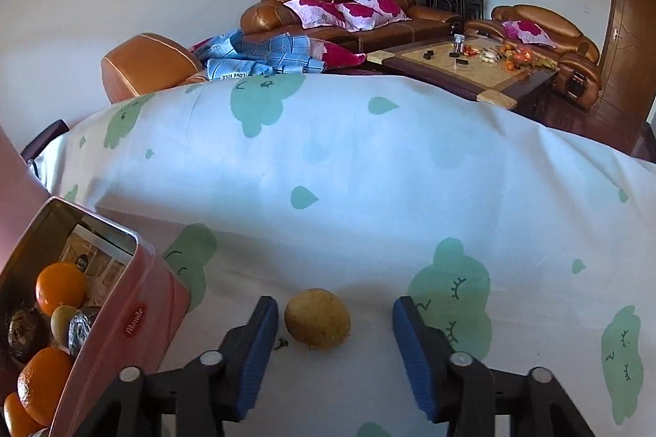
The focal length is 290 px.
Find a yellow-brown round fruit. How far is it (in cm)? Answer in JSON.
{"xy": [315, 317], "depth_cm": 10.4}
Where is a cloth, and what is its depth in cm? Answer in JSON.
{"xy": [372, 191], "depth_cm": 13.1}
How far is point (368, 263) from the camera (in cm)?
13.5
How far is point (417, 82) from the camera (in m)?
0.135
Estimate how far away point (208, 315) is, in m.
0.132
